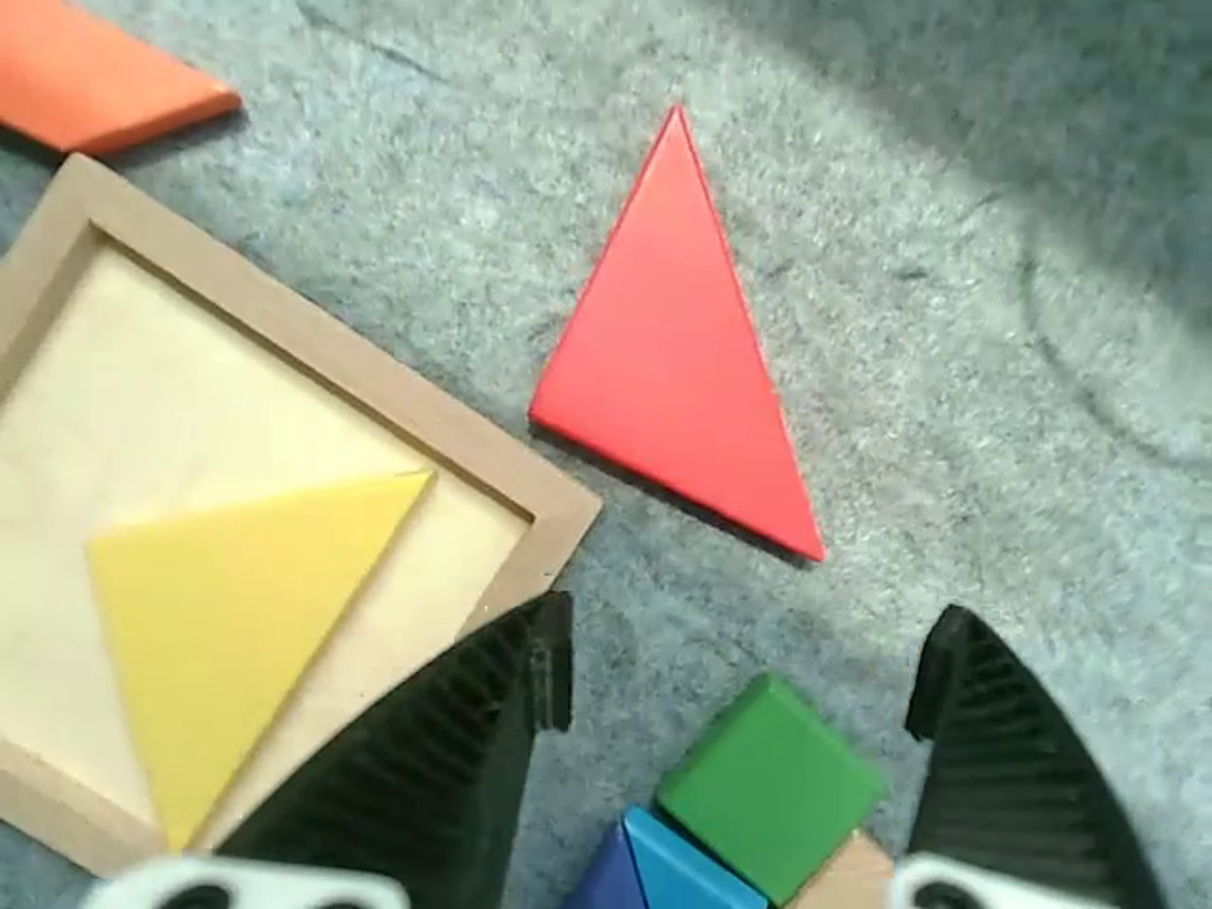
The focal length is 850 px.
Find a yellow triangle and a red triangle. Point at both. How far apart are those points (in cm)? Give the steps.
Yellow triangle: at (220, 601), depth: about 17.0 cm
Red triangle: at (654, 379), depth: about 16.9 cm
Difference in the image plane: about 9.6 cm
Depth difference = 17.0 - 16.9 = 0.1 cm
Total distance = sqrt(difference in the image plane^2 + depth difference^2) = sqrt(9.6^2 + 0.1^2) = 9.6 cm
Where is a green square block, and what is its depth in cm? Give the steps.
Pixel: (771, 786)
Edges: (709, 730), (836, 847)
Apparent size = sqrt((836 - 709)^2 + (847 - 730)^2) = 173 px
Actual size: about 3.5 cm
Distance from the camera = focal length * actual size / apparent size = 850 * 3.5 / 173 = 17.2 cm
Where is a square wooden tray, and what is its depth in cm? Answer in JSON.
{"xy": [175, 383], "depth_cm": 17.2}
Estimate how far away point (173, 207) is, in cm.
17.3
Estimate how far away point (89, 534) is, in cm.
17.4
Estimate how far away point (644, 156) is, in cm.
17.6
